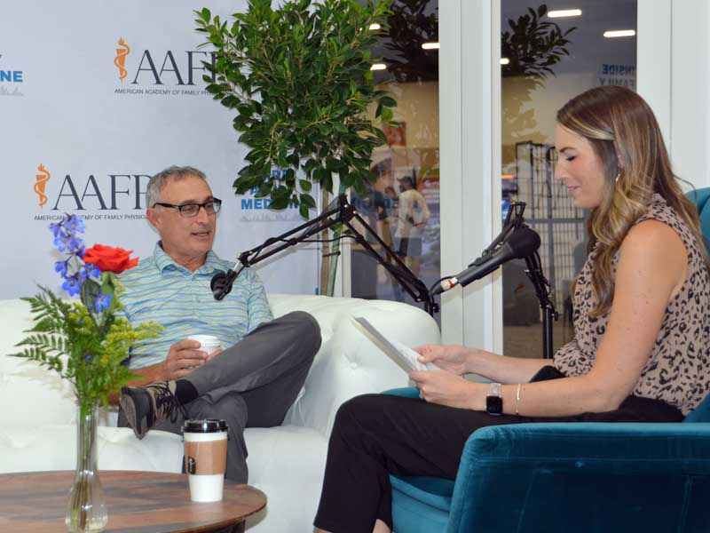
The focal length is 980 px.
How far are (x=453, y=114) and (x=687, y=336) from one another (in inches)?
94.8

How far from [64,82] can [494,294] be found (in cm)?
211

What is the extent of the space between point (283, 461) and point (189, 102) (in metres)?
2.18

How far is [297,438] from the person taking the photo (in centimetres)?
306

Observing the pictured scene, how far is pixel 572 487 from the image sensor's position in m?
1.92

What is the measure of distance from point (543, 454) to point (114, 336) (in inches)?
33.4

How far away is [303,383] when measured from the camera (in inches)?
130

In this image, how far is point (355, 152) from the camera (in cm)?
411

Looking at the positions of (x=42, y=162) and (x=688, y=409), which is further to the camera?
(x=42, y=162)

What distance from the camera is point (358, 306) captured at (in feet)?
10.9

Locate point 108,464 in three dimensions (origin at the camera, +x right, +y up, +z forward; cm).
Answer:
(-72, -57, 284)

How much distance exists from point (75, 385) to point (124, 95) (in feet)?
9.44

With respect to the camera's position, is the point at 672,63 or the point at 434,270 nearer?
the point at 672,63

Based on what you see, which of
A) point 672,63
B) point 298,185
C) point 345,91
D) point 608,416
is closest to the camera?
point 608,416

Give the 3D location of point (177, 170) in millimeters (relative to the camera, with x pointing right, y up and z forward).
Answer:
(-660, 357, 3627)

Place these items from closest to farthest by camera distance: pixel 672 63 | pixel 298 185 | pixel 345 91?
pixel 672 63 → pixel 345 91 → pixel 298 185

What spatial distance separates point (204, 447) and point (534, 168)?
2457 mm

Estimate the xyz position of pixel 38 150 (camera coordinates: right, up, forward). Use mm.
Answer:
(-1376, 504, 4254)

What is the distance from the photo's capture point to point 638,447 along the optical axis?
1.89m

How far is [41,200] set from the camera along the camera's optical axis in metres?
4.25

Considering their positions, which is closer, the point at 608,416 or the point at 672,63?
the point at 608,416

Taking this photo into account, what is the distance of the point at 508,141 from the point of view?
423cm

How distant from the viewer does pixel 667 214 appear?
2.14 metres
